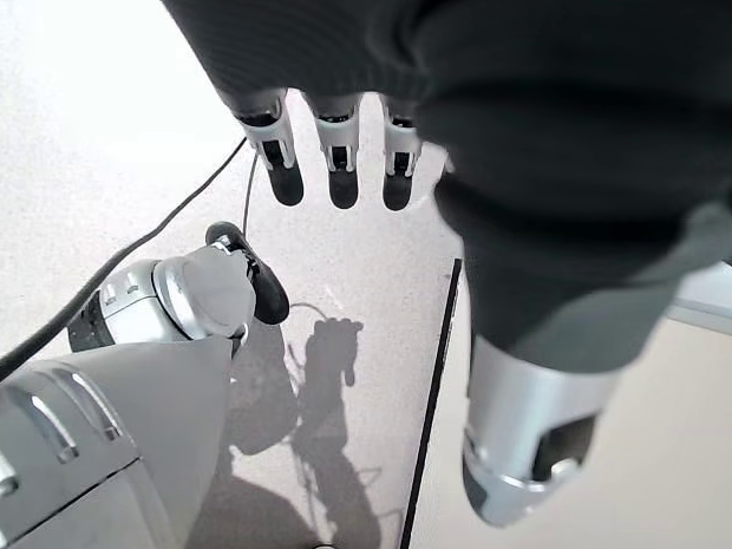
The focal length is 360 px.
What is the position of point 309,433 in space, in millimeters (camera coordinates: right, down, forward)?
(-104, 292, 645)

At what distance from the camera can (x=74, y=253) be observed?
0.53 m

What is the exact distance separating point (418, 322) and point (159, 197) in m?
0.48

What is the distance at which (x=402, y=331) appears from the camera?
0.69 metres

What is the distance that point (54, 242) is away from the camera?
1.703ft

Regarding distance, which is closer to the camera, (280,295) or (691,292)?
(691,292)

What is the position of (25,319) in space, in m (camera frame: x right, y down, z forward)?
(-0.485, 0.065, 0.511)

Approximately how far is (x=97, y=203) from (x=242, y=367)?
1.060 feet

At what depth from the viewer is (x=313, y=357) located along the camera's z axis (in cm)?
64.3

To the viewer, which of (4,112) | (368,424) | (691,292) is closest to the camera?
(691,292)

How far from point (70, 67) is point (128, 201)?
184 millimetres

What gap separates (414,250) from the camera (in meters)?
0.69

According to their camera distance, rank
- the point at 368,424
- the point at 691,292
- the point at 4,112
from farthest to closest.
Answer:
the point at 368,424 > the point at 4,112 > the point at 691,292

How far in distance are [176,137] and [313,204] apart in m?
0.22

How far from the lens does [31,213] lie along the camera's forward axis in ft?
1.67

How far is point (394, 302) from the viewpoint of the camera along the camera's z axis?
685 millimetres

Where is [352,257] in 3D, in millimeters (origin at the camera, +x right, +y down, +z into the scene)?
(-25, -30, 655)

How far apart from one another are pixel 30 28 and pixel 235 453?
68.0 cm

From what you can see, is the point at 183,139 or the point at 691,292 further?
the point at 183,139

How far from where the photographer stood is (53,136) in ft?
1.68

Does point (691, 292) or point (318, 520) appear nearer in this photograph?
point (691, 292)

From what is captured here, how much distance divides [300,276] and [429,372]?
320 mm

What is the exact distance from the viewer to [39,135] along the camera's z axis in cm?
50.7
